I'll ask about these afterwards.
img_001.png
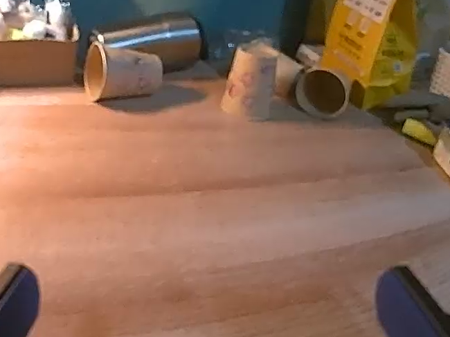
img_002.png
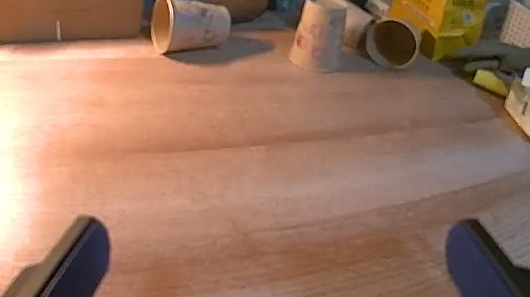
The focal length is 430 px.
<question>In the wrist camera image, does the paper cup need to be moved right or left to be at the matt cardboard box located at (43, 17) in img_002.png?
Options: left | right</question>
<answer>left</answer>
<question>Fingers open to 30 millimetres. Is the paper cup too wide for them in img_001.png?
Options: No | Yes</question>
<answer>Yes</answer>
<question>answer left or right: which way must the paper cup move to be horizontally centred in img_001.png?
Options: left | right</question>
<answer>right</answer>
